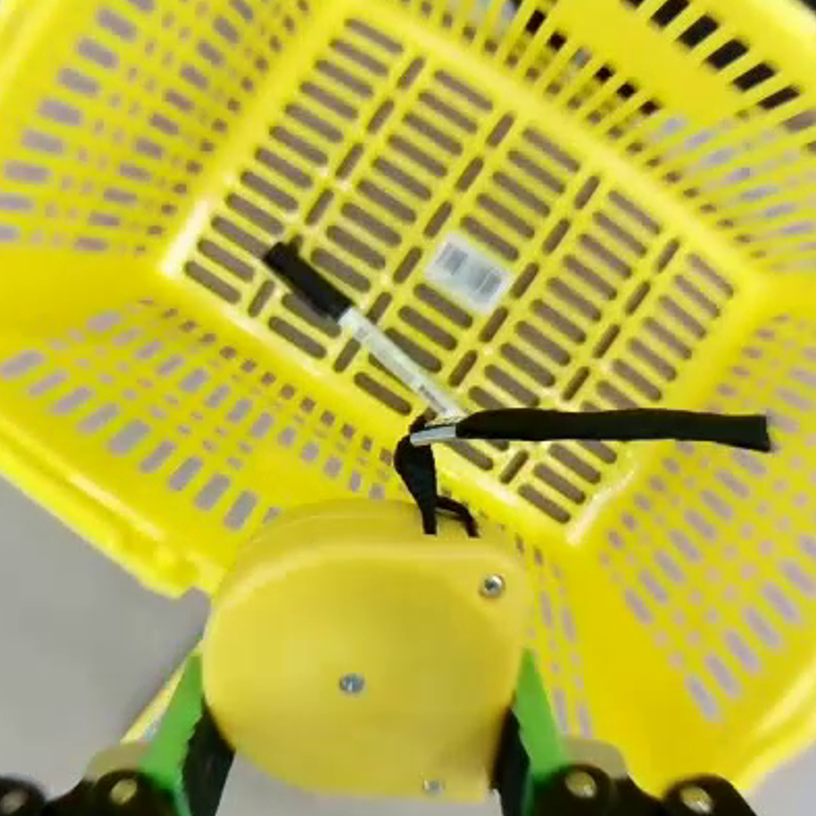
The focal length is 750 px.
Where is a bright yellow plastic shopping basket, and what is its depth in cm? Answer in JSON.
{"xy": [698, 197], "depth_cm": 32.3}
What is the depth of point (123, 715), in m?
0.463
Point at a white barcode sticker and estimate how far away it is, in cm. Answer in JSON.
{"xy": [460, 266], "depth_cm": 36.7}
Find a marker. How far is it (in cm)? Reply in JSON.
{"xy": [284, 264], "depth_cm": 36.5}
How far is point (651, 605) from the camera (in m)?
0.320
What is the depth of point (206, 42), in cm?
27.8
